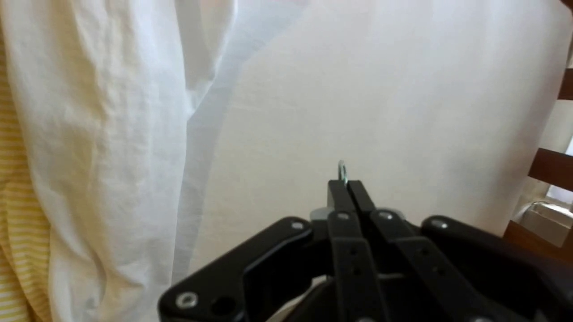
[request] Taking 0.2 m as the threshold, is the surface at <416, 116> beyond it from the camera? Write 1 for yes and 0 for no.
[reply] 1
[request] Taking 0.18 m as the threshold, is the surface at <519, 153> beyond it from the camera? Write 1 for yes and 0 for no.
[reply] 1
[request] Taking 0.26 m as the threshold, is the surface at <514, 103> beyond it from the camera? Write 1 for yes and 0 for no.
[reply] 1
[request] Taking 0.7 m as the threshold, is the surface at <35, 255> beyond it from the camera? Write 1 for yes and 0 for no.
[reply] 0
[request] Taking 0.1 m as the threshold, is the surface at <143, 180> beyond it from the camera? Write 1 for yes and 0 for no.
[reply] 1
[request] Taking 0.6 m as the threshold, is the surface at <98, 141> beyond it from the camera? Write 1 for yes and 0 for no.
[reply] 0
